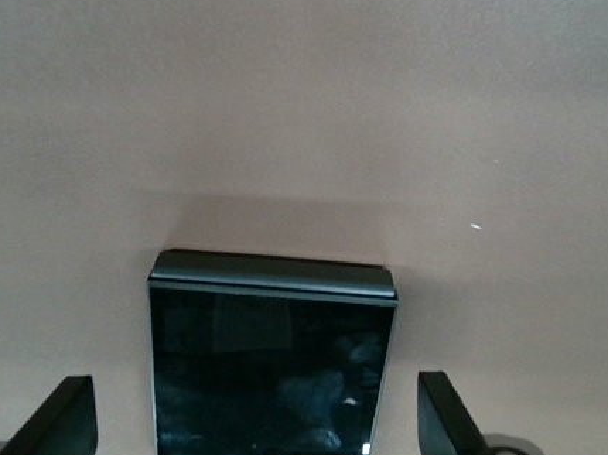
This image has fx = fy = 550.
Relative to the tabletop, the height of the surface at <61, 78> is 0 centimeters.
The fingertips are 2 centimeters off the tabletop.
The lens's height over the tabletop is 15 centimeters.
